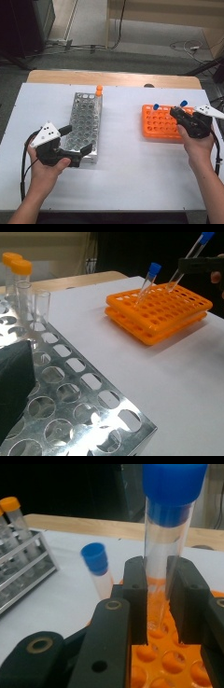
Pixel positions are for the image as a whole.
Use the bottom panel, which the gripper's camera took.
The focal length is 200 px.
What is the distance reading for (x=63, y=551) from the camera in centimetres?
40.6

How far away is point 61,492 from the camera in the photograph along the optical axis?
47.47 inches

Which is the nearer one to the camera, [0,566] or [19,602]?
[0,566]

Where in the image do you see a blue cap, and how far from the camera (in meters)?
[174,487], 0.048 meters

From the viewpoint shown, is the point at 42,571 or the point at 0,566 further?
the point at 42,571

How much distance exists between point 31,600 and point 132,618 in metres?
0.270

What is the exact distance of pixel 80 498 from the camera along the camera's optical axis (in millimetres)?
1323

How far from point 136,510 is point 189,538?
4.597 feet

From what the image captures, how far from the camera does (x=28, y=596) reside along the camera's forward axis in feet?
1.076

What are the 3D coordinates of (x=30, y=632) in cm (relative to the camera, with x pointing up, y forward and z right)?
(-7.1, 27.3, -10.1)

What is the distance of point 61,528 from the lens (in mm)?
538

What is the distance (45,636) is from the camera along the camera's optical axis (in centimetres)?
6.5

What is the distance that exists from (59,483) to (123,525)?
866mm

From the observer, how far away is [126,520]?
5.302 feet

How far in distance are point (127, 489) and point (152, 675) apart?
1539 mm

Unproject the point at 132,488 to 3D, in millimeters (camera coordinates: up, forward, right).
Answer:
(685, 1583, 161)

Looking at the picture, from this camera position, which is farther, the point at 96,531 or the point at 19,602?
the point at 96,531

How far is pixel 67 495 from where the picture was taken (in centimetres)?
124.8
